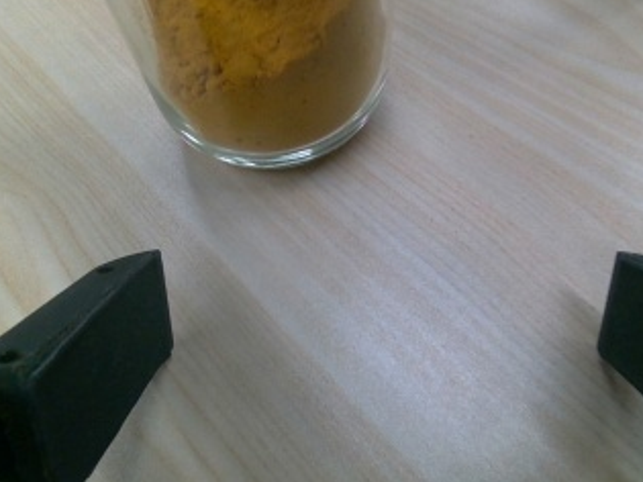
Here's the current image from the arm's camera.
**Question:** How much distance separates the camera from the spot at pixel <456, 47>, in centimeters?
**Answer:** Roughly 17.1 cm from the viewpoint.

**Question:** Check if the spot at pixel <111, 107> is closer to camera than the spot at pixel <533, 321>.
**Answer:** no

**Question:** How far back from the lens is the spot at pixel <558, 178>, in centimeters?
**Answer:** Estimated at 14.7 cm.

**Question:** Need depth of the spot at pixel <580, 39> from the camera. (in centimeters)
**Answer:** 17.2 cm.

**Question:** How much distance separates the camera from the spot at pixel <556, 101>, in centimeters?
**Answer:** Close to 15.8 cm.

